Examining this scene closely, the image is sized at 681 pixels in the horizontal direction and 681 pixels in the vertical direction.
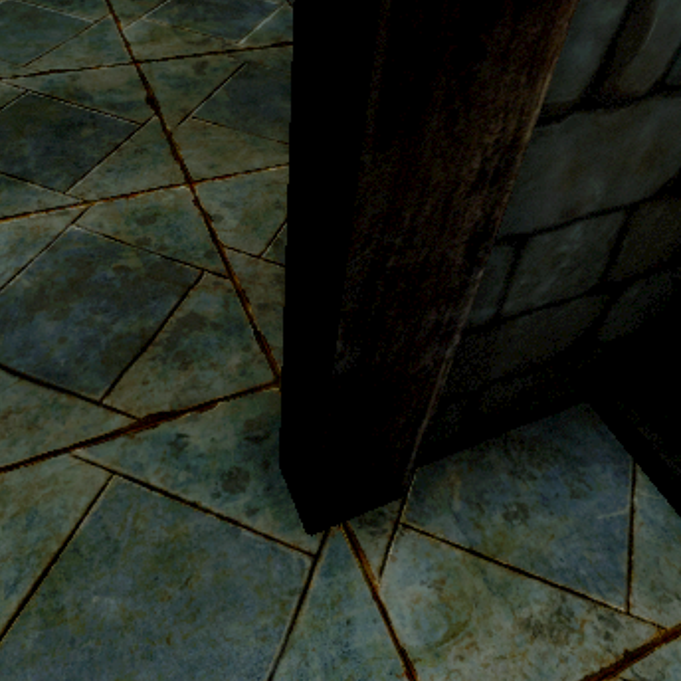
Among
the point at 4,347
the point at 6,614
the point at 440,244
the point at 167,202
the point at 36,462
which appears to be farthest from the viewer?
the point at 167,202

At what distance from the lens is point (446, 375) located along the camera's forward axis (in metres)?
1.56

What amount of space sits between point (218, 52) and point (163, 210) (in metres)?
1.52

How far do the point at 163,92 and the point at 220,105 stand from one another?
344mm

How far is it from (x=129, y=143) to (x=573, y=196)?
2.45 metres

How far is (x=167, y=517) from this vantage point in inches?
77.8

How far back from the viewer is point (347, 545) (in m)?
1.97

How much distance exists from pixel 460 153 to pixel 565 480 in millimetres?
1504

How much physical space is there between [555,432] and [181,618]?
134 centimetres

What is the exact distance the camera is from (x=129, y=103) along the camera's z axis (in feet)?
10.9

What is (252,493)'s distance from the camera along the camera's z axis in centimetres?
204

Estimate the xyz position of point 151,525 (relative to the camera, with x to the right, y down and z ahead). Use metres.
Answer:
(-0.56, 0.53, 1.96)

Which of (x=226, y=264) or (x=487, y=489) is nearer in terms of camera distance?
(x=487, y=489)

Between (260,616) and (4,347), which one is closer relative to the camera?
(260,616)

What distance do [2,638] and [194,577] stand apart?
49 cm

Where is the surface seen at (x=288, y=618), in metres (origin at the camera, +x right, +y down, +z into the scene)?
(-0.14, 0.75, 1.84)

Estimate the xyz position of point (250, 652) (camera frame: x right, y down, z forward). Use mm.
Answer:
(-235, 807, 1779)

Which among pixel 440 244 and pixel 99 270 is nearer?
pixel 440 244

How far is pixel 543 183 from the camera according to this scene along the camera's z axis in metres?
1.27

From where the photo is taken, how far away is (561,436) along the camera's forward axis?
2.26 m

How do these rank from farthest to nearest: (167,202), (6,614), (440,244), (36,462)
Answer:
(167,202)
(36,462)
(6,614)
(440,244)

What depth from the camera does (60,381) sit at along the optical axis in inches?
87.9

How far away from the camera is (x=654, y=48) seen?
42.4 inches
